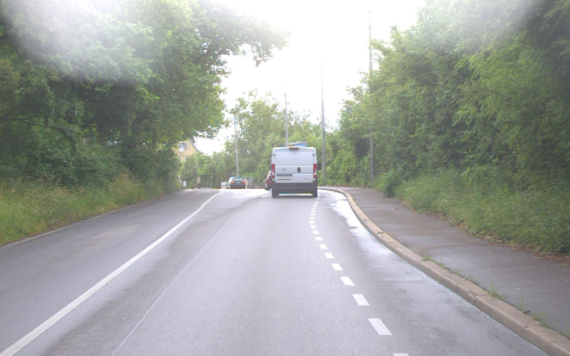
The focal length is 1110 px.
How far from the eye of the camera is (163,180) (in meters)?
59.1

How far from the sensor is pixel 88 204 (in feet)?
115

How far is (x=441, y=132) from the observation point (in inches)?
1369

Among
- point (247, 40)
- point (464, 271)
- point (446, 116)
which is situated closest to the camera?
point (464, 271)

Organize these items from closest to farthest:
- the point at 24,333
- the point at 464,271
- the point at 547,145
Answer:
1. the point at 24,333
2. the point at 464,271
3. the point at 547,145

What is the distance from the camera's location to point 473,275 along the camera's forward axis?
1384 cm

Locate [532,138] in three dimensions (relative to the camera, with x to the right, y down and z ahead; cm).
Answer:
(431, -68, 1931)

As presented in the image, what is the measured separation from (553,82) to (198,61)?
149ft

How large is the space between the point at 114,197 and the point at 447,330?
1235 inches

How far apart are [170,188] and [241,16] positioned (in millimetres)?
10510

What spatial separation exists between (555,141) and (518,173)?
411cm

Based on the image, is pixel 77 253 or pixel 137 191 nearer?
pixel 77 253

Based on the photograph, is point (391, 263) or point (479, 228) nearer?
point (391, 263)

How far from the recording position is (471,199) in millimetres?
24917

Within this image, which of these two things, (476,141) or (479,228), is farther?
(476,141)

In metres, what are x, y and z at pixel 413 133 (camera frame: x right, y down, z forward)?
(4.66, -1.61, 40.02)

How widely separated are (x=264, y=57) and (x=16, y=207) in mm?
46170

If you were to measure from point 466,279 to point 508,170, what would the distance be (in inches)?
437

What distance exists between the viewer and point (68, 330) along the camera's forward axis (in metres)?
10.4

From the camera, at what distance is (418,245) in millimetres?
19001

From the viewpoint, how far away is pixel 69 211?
32.0m

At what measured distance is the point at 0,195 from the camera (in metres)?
27.6

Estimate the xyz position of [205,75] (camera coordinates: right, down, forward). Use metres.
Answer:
(-4.23, -5.40, 58.82)
